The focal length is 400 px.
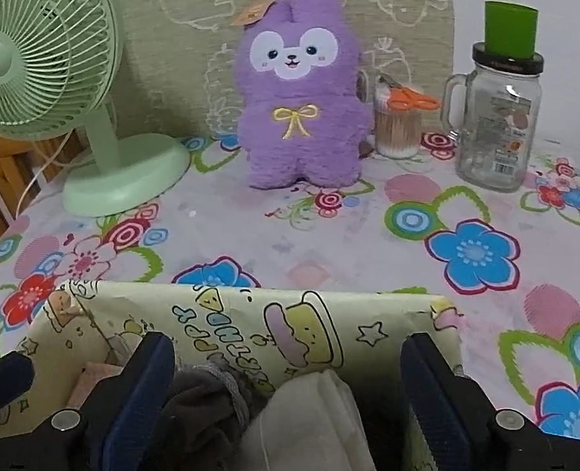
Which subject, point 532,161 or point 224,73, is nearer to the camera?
point 532,161

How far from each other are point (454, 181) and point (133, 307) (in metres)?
0.338

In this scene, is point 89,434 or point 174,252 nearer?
point 89,434

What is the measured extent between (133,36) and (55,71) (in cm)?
22.0

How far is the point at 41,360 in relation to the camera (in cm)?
16.3

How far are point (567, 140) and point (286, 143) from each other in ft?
1.338

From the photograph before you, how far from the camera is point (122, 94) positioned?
51.9cm

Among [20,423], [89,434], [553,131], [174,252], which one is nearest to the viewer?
[89,434]

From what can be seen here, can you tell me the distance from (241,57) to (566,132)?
1.459ft

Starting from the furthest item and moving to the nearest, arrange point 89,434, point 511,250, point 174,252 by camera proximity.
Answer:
point 174,252, point 511,250, point 89,434

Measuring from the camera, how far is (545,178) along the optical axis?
0.385 meters

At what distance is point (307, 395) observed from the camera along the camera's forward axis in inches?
6.28

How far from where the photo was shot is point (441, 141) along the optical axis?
18.22 inches

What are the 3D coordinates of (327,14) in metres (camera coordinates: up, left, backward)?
(0.238, -0.040, -0.384)

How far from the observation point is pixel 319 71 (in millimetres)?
369

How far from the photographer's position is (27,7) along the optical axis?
0.777 ft

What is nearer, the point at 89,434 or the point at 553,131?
the point at 89,434

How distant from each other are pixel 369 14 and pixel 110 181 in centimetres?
36.0

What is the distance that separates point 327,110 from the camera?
37.3 cm

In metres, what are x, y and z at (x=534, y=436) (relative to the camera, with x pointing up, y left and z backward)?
(-0.042, -0.051, -0.065)

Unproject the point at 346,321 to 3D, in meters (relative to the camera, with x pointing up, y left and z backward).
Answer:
(-0.037, -0.024, -0.166)

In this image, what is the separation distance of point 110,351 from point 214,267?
13.5 cm

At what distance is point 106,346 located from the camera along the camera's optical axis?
0.682 feet
